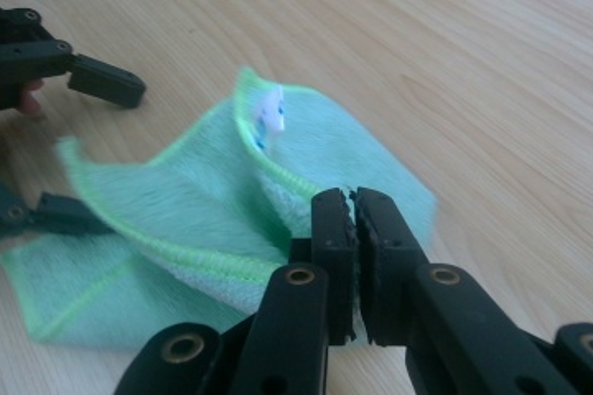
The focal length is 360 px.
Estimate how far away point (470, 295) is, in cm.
6.6
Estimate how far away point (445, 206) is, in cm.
19.4
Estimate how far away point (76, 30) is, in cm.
28.2
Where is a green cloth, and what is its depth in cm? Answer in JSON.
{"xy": [205, 209], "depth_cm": 19.5}
